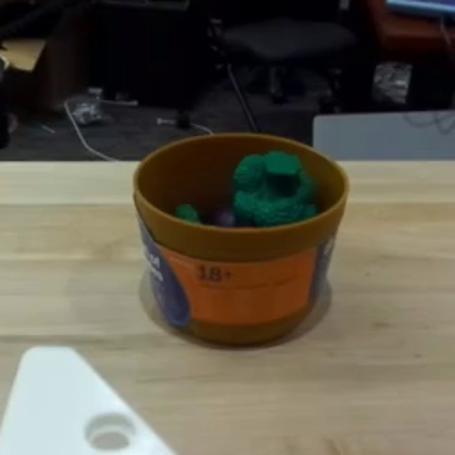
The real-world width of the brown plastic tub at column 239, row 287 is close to 12cm.
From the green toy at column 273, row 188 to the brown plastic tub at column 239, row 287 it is 8cm.
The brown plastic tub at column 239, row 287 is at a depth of 40cm.
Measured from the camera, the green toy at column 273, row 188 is 44cm away.
